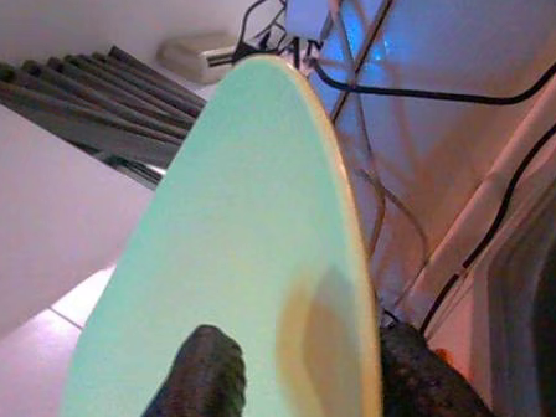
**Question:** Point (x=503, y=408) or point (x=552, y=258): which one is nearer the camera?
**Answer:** point (x=503, y=408)

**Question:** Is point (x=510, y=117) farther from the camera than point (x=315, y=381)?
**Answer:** Yes.

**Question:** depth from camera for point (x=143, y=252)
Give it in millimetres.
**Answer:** 226

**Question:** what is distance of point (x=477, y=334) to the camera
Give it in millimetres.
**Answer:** 372

